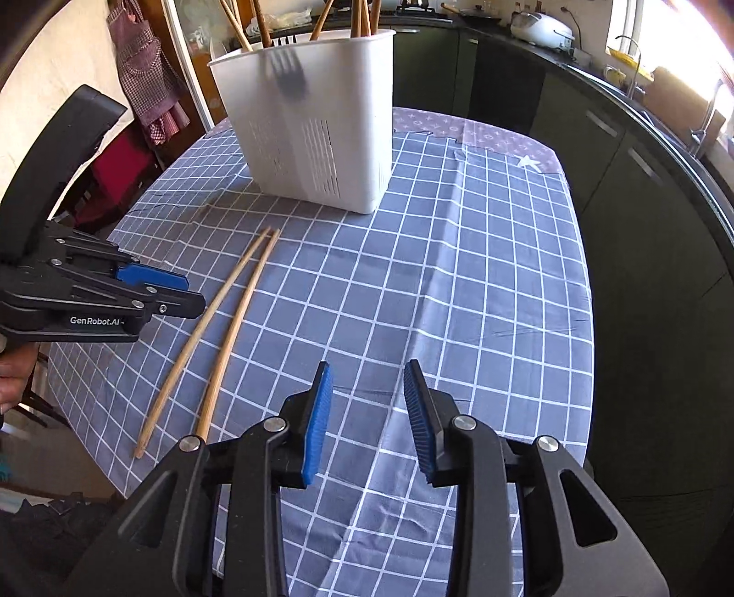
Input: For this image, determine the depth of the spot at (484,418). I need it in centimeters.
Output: 15.7 cm
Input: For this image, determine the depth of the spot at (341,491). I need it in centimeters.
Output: 14.2 cm
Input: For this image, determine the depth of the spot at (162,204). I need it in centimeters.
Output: 29.2 cm
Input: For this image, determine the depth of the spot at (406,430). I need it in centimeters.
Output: 15.8 cm
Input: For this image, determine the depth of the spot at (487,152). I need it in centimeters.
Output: 29.2 cm
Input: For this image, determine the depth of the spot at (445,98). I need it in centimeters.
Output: 138.6 cm
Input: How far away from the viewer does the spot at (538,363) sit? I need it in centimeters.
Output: 17.1 cm
